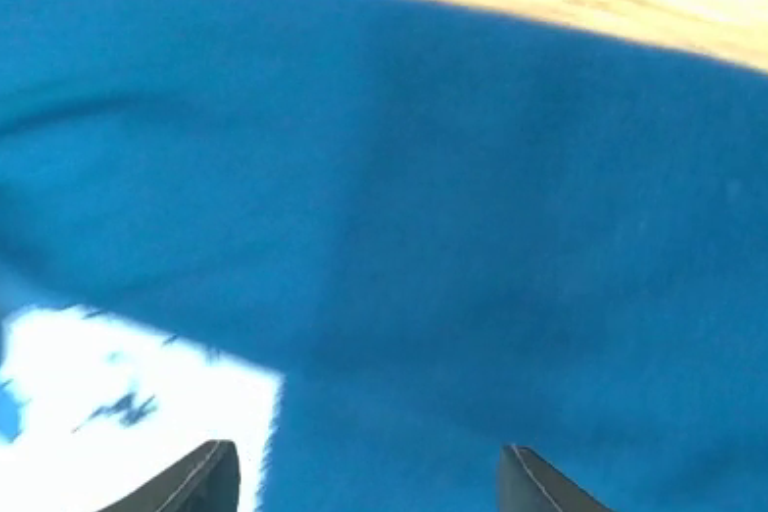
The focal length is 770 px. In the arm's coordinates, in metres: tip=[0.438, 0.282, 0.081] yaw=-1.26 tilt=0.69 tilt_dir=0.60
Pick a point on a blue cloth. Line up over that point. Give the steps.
Blue cloth: at (702, 279)
Going straight down, the gripper lands at: (416, 389)
Gap right in the picture ≈ 0.069 m
Gap up in the picture ≈ 0.030 m
Picture right, in the arm's axes = (cos(yaw), sin(yaw)) = (cos(-1.26), sin(-1.26)) = (0.306, -0.952)
Picture up, in the arm's axes = (-sin(yaw), cos(yaw)) = (0.952, 0.306)
Move = gap right × picture right + gap up × picture up = 0.069 × (0.306, -0.952) + 0.030 × (0.952, 0.306) = (0.050, -0.057) m
Target = tip + move = (0.438, 0.282) + (0.050, -0.057) = (0.488, 0.225) m
Distance to move = √(0.050² + (-0.057)²) = 0.076 m
Lined up to begin with (within 0.02 m)? 0.076 ≥ 0.02, so no
